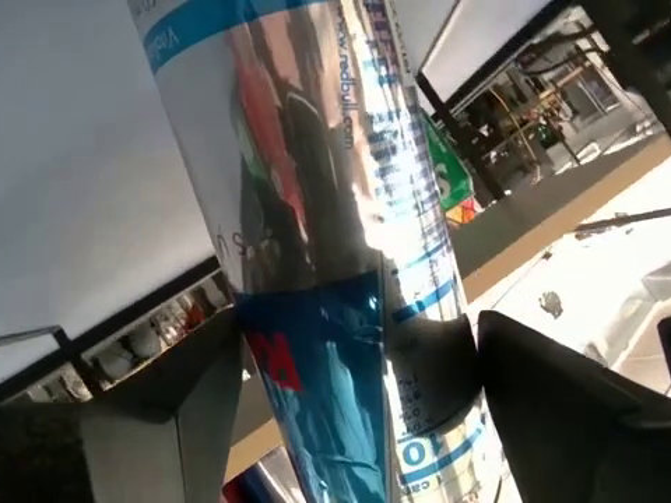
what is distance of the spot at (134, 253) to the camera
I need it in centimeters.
35 cm
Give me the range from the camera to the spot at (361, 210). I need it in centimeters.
8 cm
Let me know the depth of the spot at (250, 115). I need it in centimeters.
8 cm
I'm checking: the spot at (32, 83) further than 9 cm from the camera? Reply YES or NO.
YES
